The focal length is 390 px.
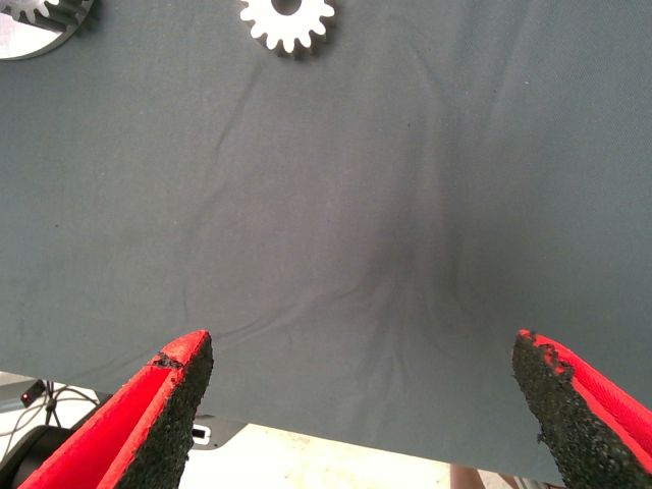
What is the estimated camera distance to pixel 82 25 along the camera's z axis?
22.9 cm

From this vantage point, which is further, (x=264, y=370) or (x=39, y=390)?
(x=39, y=390)

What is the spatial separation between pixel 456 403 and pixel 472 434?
34 millimetres

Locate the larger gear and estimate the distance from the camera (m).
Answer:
(287, 21), 0.201 m

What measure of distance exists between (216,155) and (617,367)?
331mm

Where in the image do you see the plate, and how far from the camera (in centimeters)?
(41, 26), 21.2 centimeters

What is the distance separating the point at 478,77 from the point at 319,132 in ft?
0.33

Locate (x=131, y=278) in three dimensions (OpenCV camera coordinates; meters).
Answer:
(-0.142, 0.028, 0.276)

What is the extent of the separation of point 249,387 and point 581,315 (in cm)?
25.4

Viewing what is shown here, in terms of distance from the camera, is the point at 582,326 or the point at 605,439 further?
the point at 582,326

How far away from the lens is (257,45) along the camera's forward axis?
23.1 centimetres

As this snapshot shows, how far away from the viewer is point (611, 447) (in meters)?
0.07

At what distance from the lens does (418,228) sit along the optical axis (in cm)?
26.4

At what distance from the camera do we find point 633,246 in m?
0.27

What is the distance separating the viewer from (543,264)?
270 mm

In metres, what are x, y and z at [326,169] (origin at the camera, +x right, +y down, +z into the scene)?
(-0.004, -0.045, 0.253)

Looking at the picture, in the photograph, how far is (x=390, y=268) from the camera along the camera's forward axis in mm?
273

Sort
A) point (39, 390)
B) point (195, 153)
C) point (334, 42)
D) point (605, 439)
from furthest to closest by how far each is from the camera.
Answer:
point (39, 390) > point (195, 153) > point (334, 42) > point (605, 439)

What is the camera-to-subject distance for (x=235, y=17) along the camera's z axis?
0.743 ft
